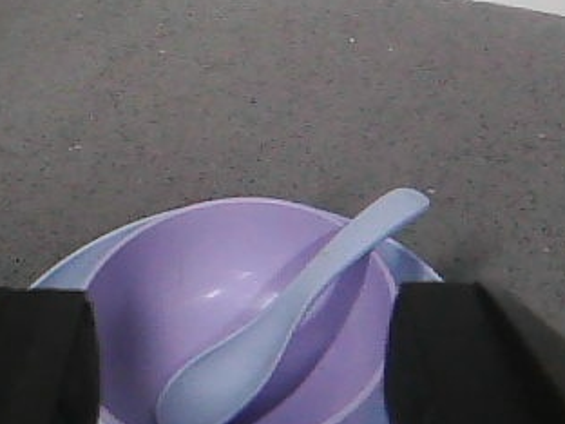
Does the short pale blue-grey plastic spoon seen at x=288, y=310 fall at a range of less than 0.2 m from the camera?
No.
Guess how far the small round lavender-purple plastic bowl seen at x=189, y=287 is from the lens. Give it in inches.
16.8 in.
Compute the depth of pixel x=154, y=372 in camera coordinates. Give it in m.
0.409 m.
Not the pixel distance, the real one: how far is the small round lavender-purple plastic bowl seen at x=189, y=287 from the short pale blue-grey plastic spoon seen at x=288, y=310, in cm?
6.0 cm.
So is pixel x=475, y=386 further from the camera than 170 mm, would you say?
No.
